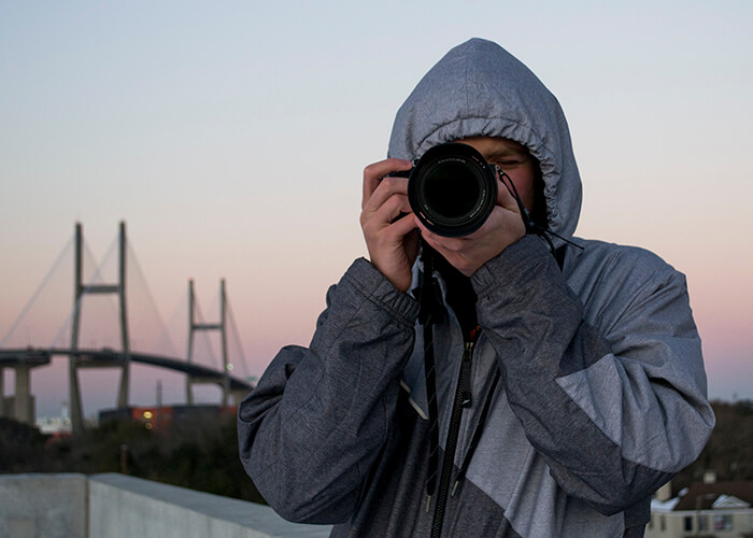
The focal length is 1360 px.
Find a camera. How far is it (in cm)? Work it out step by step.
Position in the image: (452, 189)
Edges: (436, 145), (468, 234)
Size in the image = √((468 − 436)² + (234 − 145)²) = 95 px
Real size ≈ 8.8 cm
Depth = focal length × real size ÷ size in the image = 1360 × 8.8 ÷ 95 = 126.0 cm
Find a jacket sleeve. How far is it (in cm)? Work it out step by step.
Position in the image: (599, 370)
Edges: (520, 241), (666, 480)
Size in the image = √((666 − 520)² + (480 − 241)²) = 280 px
Real size ≈ 26.1 cm
Depth = focal length × real size ÷ size in the image = 1360 × 26.1 ÷ 280 = 126.8 cm
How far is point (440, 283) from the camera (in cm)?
140.7
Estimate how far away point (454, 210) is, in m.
1.267
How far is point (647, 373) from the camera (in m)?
1.282
